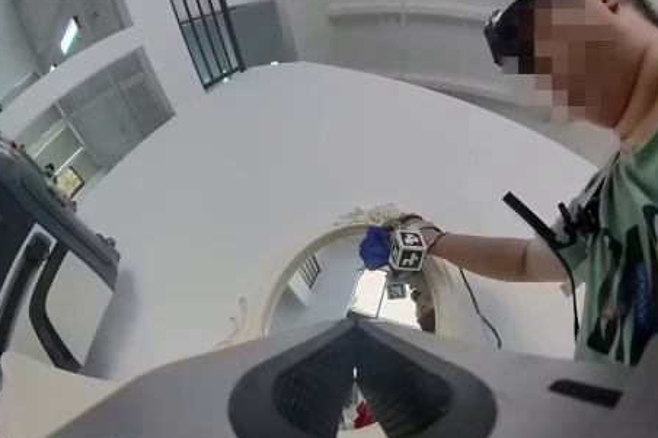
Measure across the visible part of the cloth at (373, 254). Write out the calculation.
Real size ~ 13.1 cm
Endpoints: (372, 270), (377, 226)
Apparent size = sqrt((377 - 372)**2 + (270 - 226)**2) = 44 px
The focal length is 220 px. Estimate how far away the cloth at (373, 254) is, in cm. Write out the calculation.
Distance from the camera = focal length * real size / apparent size = 220 * 13.1 / 44 = 65.5 cm
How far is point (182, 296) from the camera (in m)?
0.608
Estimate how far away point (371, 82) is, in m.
1.676
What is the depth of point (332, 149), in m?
1.052
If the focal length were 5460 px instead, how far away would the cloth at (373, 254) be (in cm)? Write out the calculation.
Distance from the camera = focal length * real size / apparent size = 5460 * 13.1 / 44 = 1625.6 cm
